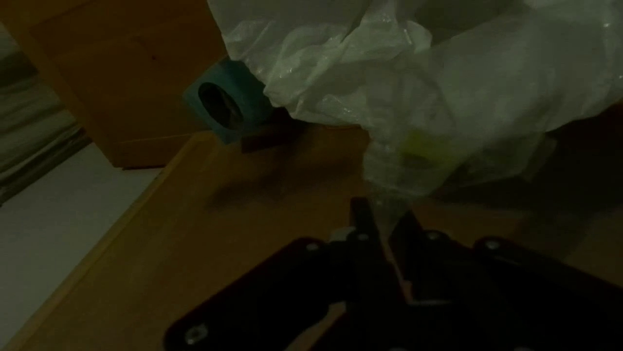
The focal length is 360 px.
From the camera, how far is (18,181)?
1014mm

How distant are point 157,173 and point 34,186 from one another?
0.456 metres

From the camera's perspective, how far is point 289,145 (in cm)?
63.6

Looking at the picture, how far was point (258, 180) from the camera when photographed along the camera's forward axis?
58.8 cm

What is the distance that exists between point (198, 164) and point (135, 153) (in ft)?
0.873

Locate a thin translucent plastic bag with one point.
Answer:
(418, 166)

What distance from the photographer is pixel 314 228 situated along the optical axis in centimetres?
46.6

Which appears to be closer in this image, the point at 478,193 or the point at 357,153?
the point at 478,193

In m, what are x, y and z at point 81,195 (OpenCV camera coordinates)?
(-0.564, 0.045, 0.872)

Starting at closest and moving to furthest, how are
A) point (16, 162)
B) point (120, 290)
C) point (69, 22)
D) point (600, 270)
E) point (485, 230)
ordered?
point (600, 270)
point (485, 230)
point (120, 290)
point (69, 22)
point (16, 162)

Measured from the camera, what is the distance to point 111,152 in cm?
88.7

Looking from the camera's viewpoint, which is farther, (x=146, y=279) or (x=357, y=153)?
(x=357, y=153)

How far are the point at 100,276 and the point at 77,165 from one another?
65.0cm

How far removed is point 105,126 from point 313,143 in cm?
53.1

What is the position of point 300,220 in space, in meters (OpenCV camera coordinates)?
(-0.017, 0.058, 0.487)

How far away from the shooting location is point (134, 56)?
2.168 ft

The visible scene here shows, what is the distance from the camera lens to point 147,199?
64.9cm

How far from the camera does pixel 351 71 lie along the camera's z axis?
25.0 centimetres
